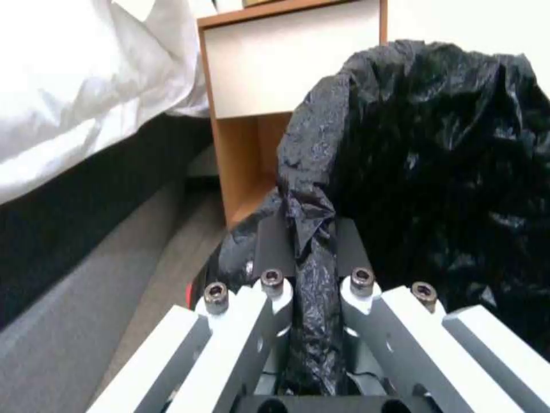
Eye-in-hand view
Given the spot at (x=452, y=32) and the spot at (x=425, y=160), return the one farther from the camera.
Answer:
spot at (x=452, y=32)
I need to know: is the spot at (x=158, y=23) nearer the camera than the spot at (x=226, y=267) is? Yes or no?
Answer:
No.
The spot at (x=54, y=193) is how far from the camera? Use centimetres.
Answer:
37.0
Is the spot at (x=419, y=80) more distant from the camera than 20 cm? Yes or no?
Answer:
No.
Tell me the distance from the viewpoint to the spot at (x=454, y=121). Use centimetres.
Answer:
16.9
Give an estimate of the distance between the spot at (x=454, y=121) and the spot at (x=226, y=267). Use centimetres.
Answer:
14.9
